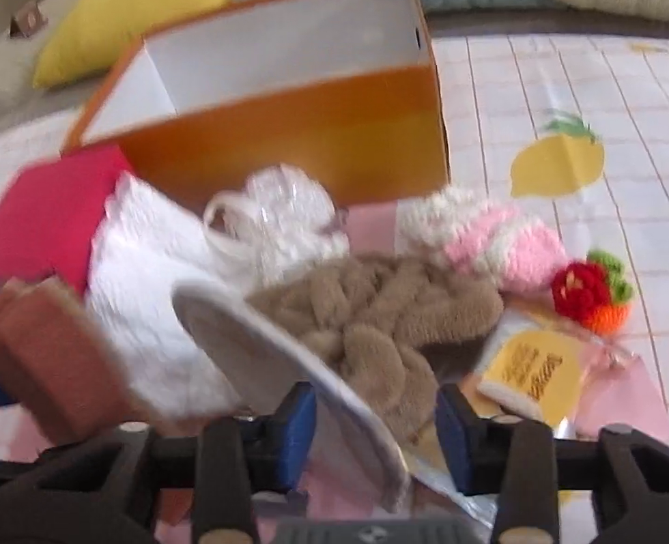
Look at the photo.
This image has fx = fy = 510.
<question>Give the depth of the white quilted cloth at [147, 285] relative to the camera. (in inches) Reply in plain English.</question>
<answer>Along the camera's viewing axis, the white quilted cloth at [147, 285] is 12 in out.</answer>
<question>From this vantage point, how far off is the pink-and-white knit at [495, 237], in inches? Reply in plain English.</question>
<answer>From where the picture was taken, the pink-and-white knit at [495, 237] is about 11 in away.</answer>
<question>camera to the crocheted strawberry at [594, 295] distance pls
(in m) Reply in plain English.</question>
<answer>From the viewpoint of this photo, the crocheted strawberry at [594, 295] is 0.25 m away.</answer>
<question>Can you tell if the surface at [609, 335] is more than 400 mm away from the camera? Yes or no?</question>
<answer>no</answer>
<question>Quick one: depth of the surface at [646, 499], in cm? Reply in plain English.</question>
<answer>In camera coordinates, the surface at [646, 499] has a depth of 6 cm.</answer>
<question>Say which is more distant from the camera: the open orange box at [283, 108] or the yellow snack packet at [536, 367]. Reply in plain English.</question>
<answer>Of the open orange box at [283, 108] and the yellow snack packet at [536, 367], the one sitting further away is the open orange box.</answer>
